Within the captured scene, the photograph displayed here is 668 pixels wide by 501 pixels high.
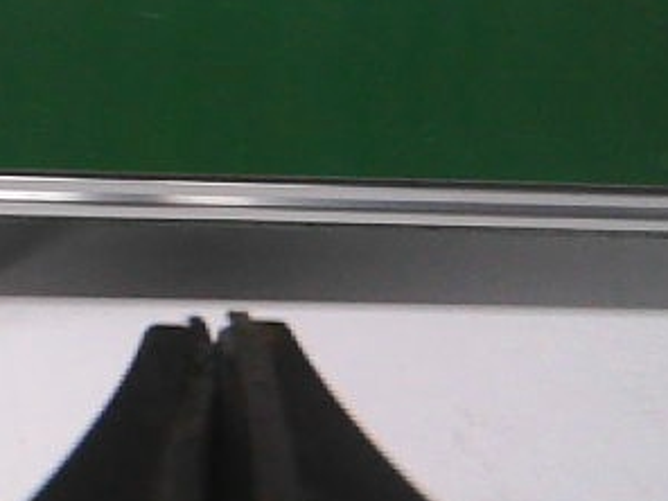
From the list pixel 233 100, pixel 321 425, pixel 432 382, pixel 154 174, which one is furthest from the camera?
pixel 432 382

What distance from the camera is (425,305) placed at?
432 mm

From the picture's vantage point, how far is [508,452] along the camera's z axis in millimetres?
402

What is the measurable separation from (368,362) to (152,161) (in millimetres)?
113

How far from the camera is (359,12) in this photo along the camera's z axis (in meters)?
0.42

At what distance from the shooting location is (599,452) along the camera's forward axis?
40.8 centimetres

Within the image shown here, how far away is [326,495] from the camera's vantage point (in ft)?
0.28

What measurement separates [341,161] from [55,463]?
0.454ft

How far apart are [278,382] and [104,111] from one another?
0.28 m

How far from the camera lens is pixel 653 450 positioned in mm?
413

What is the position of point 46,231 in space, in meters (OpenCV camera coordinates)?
(-0.111, -0.007, 0.420)

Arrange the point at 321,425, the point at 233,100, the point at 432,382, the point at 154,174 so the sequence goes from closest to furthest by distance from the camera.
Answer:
1. the point at 321,425
2. the point at 154,174
3. the point at 233,100
4. the point at 432,382

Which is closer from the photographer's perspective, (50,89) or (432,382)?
(50,89)

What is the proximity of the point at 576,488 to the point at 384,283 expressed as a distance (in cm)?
9.8

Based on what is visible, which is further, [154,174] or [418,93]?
[418,93]

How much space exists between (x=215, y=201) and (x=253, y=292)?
6.6cm

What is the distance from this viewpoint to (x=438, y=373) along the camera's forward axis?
16.34 inches

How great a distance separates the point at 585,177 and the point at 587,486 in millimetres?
105

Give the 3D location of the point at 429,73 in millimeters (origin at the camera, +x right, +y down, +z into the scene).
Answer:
(35, -65, 406)

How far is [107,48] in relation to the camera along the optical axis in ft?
1.27

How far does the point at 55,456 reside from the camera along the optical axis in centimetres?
36.9

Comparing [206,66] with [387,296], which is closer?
[206,66]

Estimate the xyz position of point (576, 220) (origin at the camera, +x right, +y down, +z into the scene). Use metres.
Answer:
(0.083, -0.011, 0.393)
